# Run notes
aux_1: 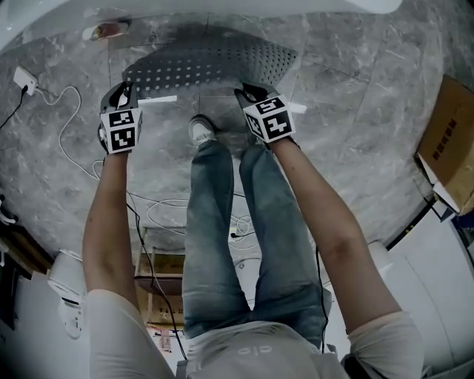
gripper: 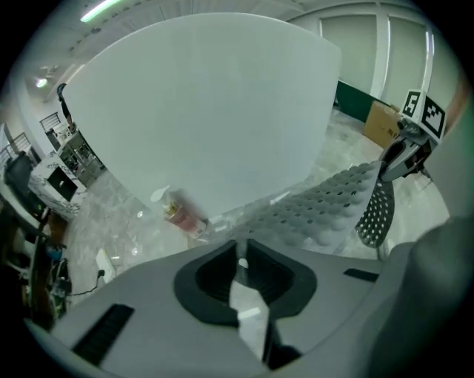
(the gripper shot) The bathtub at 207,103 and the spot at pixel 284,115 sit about 20 centimetres from each other.
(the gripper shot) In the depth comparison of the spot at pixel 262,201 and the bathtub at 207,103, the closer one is the bathtub at 207,103.
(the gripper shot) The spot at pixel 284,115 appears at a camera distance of 25 centimetres.
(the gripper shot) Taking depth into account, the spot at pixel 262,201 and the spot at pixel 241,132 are 32 centimetres apart.
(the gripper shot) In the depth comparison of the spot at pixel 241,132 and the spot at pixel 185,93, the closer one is the spot at pixel 185,93.
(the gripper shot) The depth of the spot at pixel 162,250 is 38 centimetres.
